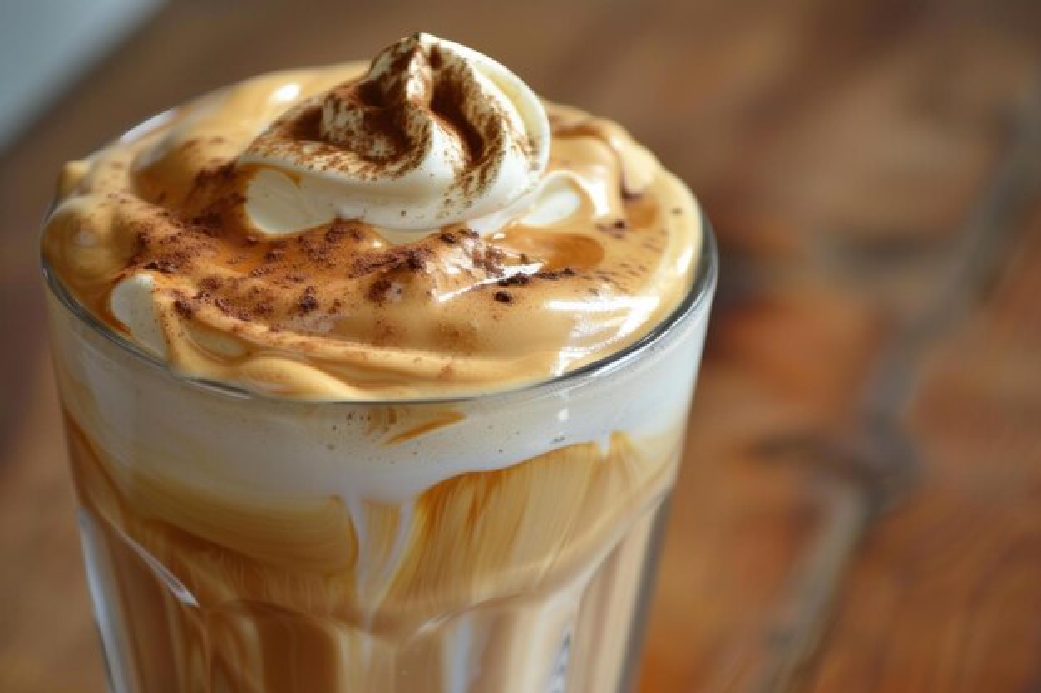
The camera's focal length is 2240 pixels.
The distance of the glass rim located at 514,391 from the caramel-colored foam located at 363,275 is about 0.026 m.
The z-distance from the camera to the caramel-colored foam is 0.280 m.
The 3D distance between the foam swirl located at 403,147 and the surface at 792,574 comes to 0.135 m.
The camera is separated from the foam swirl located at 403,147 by 0.297 m.
